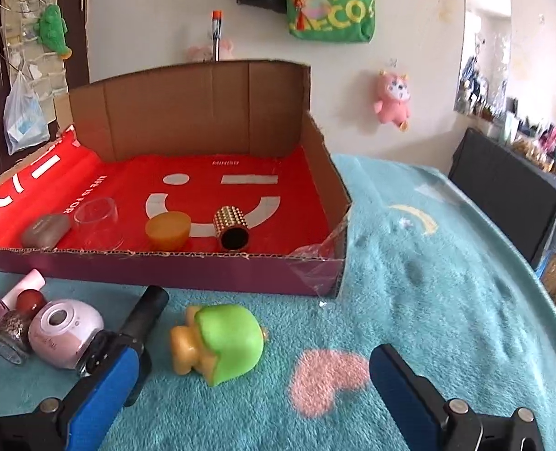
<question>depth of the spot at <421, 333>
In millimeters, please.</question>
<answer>Around 158mm.</answer>
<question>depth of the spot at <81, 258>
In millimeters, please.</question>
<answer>Around 148mm.</answer>
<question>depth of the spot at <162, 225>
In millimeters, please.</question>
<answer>Around 208mm.</answer>
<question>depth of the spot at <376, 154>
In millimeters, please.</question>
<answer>Around 1224mm.</answer>
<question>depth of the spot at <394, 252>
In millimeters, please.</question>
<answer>Around 231mm.</answer>
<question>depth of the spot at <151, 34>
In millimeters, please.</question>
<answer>Around 964mm.</answer>
